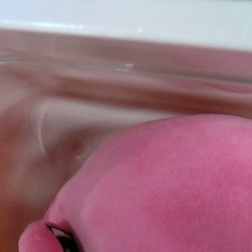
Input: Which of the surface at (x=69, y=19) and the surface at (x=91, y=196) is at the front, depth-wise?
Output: The surface at (x=69, y=19)
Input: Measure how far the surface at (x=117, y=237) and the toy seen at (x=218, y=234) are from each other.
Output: About 4.1 cm
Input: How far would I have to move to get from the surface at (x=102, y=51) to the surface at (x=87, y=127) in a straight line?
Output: About 12.8 cm
